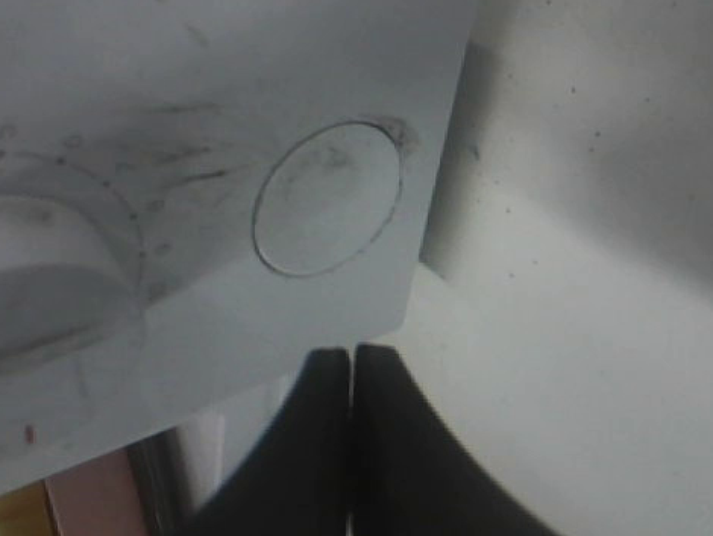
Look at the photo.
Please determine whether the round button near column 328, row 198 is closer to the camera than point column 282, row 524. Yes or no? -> no
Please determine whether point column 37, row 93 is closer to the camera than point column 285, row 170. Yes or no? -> yes
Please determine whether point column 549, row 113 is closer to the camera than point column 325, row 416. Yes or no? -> no
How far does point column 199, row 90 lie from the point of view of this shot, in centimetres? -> 11.7 centimetres
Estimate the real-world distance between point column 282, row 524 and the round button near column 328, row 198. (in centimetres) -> 8.3 centimetres
